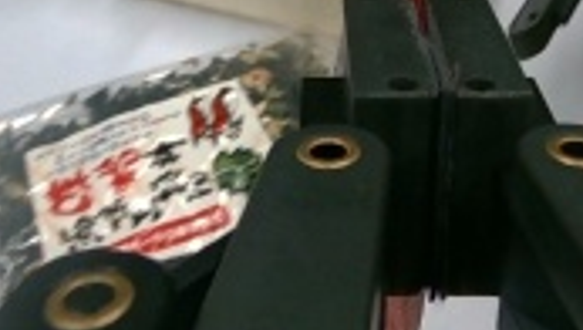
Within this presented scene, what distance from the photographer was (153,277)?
0.066m

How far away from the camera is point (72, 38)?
19.25 inches

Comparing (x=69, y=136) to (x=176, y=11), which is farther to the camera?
(x=176, y=11)

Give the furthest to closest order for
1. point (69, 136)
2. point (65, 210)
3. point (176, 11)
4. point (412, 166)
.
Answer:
point (176, 11), point (69, 136), point (65, 210), point (412, 166)

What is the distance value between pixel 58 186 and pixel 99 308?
336 millimetres

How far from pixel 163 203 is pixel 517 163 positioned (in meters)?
0.306

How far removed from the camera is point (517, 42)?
260mm

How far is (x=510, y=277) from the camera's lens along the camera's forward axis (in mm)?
88

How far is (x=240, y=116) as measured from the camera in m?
0.401

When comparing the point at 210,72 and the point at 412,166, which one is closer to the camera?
the point at 412,166

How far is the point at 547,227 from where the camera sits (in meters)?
0.070

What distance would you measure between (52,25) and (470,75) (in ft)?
1.498

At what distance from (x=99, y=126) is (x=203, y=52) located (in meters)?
0.096

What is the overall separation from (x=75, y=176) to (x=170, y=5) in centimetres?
16.8

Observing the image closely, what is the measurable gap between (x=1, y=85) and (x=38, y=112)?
53mm

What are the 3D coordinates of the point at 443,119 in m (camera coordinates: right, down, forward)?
(0.018, -0.006, 0.087)

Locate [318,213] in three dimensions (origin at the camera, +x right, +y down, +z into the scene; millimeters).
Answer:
(3, 4, 70)

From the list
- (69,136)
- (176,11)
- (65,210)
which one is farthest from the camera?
(176,11)

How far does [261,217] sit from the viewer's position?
0.070m

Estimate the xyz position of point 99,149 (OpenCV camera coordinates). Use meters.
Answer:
(-0.100, -0.009, 0.398)

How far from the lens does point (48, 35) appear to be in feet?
1.620

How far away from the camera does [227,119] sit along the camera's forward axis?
401 millimetres
